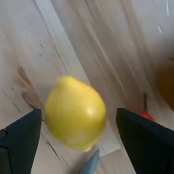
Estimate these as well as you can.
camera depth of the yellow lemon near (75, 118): 0.099 meters.
